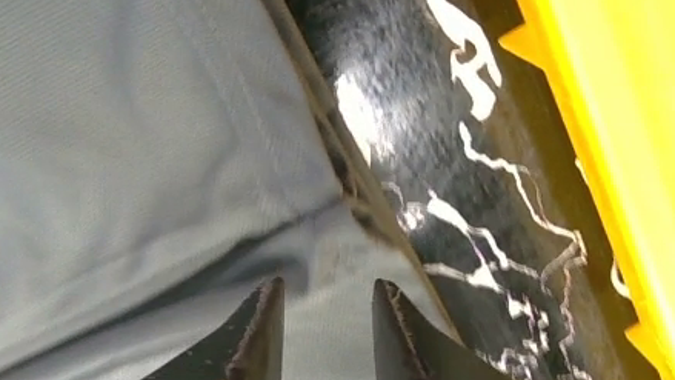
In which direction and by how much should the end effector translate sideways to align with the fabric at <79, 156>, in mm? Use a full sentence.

Measured left/right from the fingertips, the fabric at <79, 156> sits 73mm left.

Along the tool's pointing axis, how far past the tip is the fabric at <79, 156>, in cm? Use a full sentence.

Moving straight along its axis, the tool tip reaches the level of the fabric at <79, 156> after 5cm.

